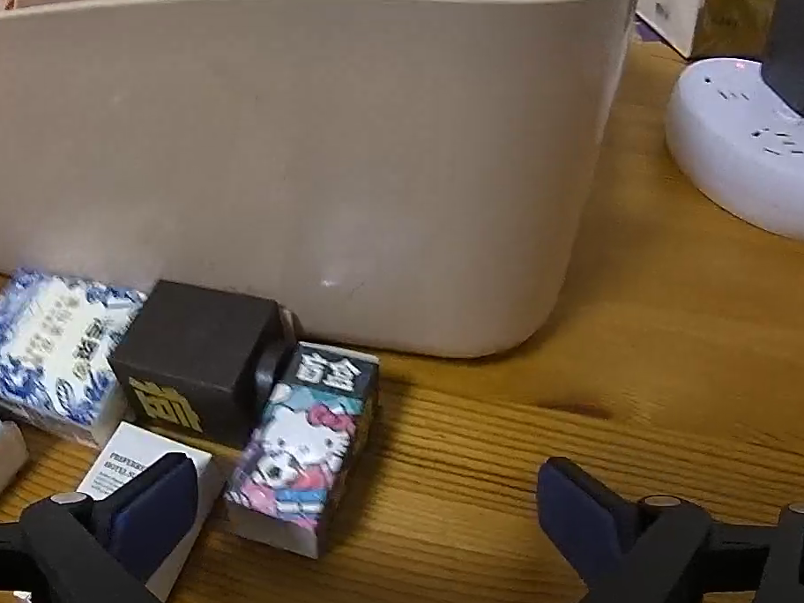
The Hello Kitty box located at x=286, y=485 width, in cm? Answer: Side to side, the width of the Hello Kitty box located at x=286, y=485 is about 2.5 centimeters.
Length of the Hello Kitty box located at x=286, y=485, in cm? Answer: The actual length of the Hello Kitty box located at x=286, y=485 is close to 5.4 centimeters.
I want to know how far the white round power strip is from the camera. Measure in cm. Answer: The camera sees the white round power strip at a depth of 21.8 centimeters.
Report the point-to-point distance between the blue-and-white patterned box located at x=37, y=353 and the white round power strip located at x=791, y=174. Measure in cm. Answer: The straight-line distance between the blue-and-white patterned box located at x=37, y=353 and the white round power strip located at x=791, y=174 is 27.6 centimeters.
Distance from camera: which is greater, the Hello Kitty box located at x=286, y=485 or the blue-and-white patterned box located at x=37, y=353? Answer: Of the Hello Kitty box located at x=286, y=485 and the blue-and-white patterned box located at x=37, y=353, the camera is farther from the blue-and-white patterned box.
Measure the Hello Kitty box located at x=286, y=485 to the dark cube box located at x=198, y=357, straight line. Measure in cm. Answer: The distance of the Hello Kitty box located at x=286, y=485 from the dark cube box located at x=198, y=357 is about 4.2 centimeters.
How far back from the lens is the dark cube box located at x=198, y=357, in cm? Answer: From the look of it, the dark cube box located at x=198, y=357 is 16.6 centimeters from the camera.
